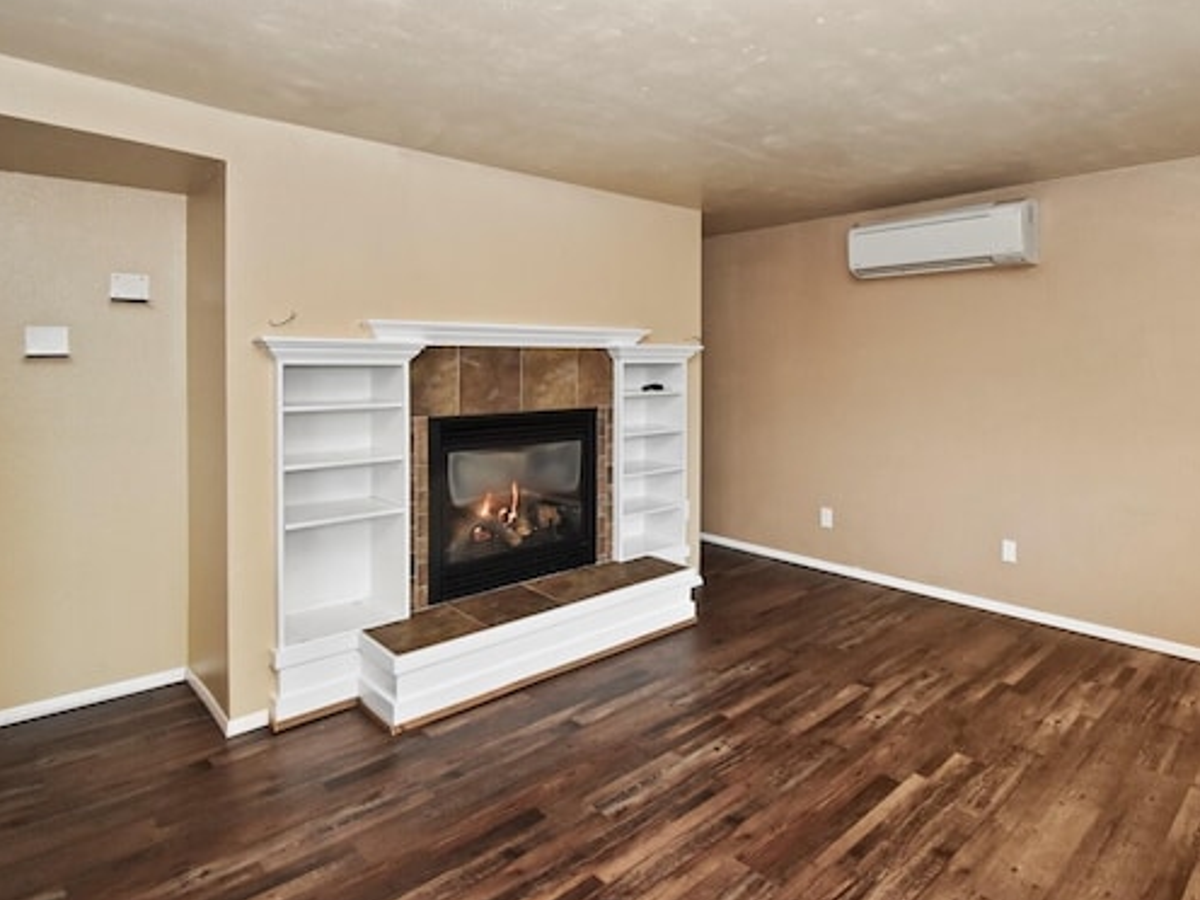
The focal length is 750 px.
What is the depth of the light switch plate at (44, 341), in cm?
299.6
